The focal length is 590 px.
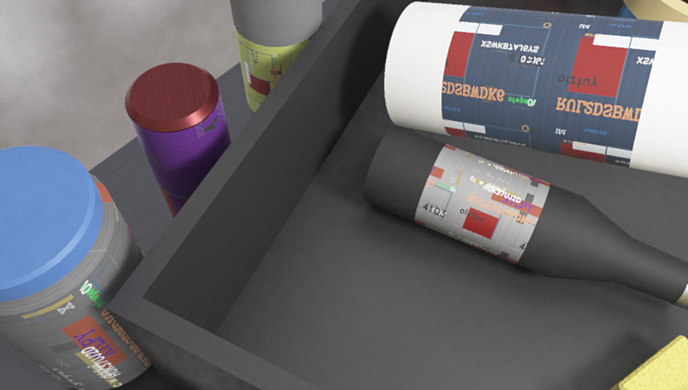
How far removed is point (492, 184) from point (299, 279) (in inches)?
5.81

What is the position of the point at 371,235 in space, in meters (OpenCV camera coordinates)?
(0.020, 0.030, 0.432)

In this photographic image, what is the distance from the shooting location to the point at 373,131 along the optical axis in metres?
0.486

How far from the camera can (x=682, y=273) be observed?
1.213 feet

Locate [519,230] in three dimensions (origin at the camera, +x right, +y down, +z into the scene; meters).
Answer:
(0.114, 0.023, 0.378)

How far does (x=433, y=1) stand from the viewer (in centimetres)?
57.8

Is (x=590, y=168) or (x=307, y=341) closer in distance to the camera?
(x=307, y=341)

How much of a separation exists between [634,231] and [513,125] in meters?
0.152

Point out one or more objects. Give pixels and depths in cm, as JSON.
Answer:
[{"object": "bottle", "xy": [515, 216], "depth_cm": 37.8}]

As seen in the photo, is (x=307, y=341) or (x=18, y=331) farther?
(x=307, y=341)

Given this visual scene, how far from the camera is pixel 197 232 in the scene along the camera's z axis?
306mm

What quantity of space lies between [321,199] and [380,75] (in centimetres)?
14.1

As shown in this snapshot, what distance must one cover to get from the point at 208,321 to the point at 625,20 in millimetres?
309

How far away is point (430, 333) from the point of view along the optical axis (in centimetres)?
39.1

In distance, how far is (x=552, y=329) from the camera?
39.4cm

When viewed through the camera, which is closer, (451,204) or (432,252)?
(451,204)

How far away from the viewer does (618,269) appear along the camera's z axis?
0.376 m

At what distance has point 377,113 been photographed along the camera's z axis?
1.630 feet
